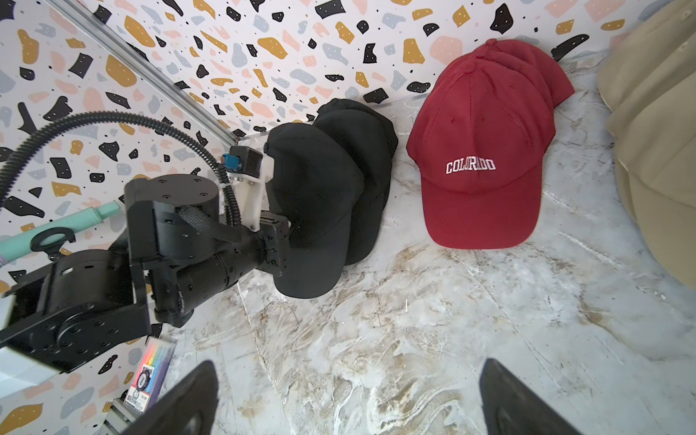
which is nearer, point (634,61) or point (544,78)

point (634,61)

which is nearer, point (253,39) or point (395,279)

point (395,279)

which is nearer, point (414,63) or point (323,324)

point (323,324)

